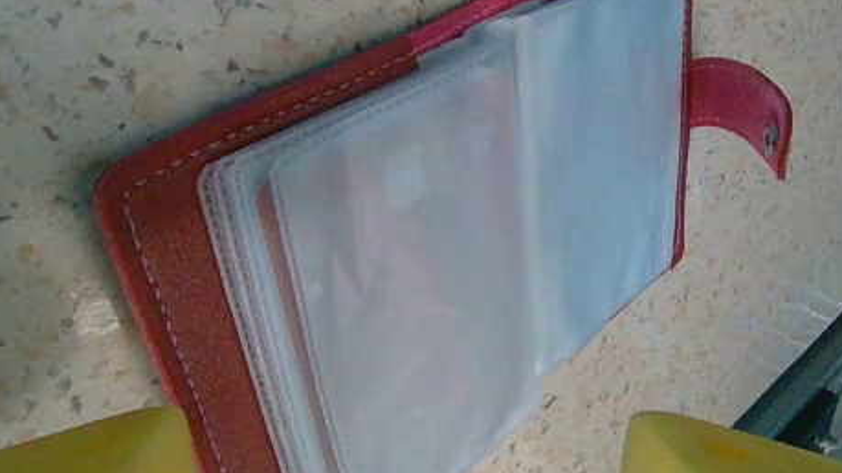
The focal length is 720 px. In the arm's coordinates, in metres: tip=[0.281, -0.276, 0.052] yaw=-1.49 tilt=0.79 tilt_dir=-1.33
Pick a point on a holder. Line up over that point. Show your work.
Holder: at (415, 241)
Where the gripper would land: (268, 349)
Offset right in the picture ≈ 0.030 m
Offset up in the picture ≈ 0.010 m
Picture right, in the arm's axes = (cos(yaw), sin(yaw)) = (cos(-1.49), sin(-1.49)) = (0.081, -0.997)
Picture up, in the arm's axes = (-sin(yaw), cos(yaw)) = (0.997, 0.081)
Move = offset right × picture right + offset up × picture up = 0.030 × (0.081, -0.997) + 0.010 × (0.997, 0.081) = (0.012, -0.029) m
New position = tip + move = (0.281, -0.276) + (0.012, -0.029) = (0.293, -0.305) m
Distance to move = √(0.012² + (-0.029)²) = 0.031 m
Lined up to begin with (within 0.02 m)? 0.031 ≥ 0.02, so no
